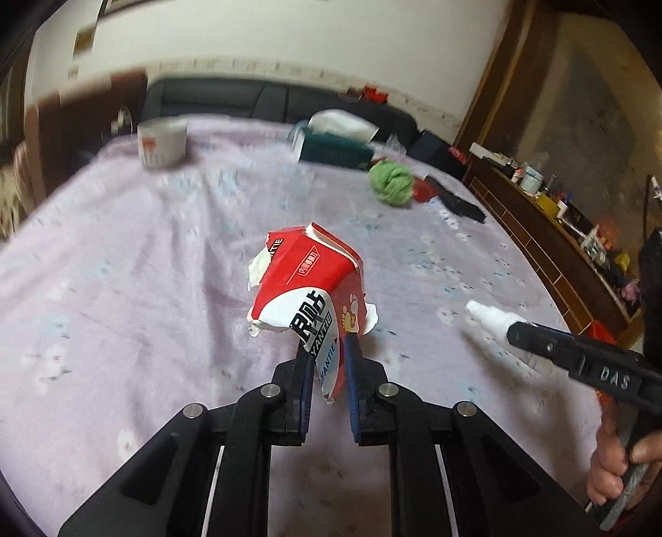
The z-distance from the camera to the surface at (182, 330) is 15.2 centimetres.
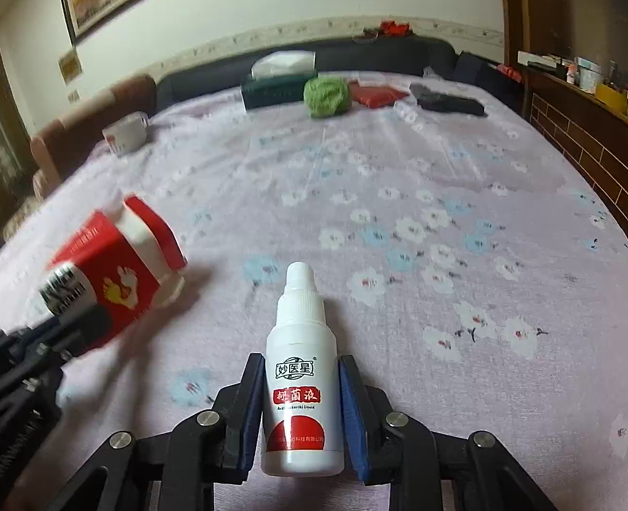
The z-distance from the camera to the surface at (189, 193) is 27.8 centimetres.
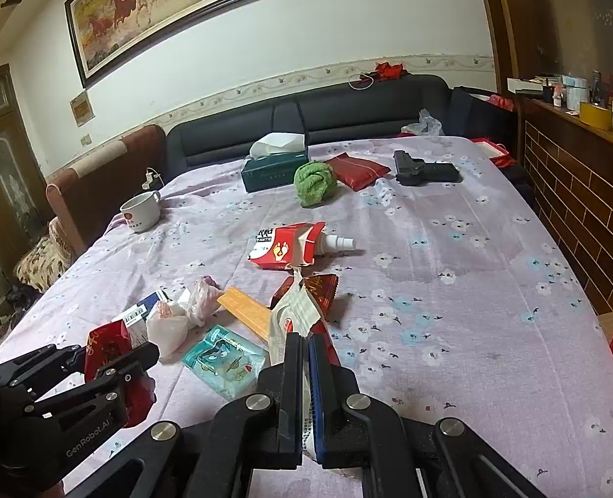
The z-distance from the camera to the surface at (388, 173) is 54.9 centimetres.
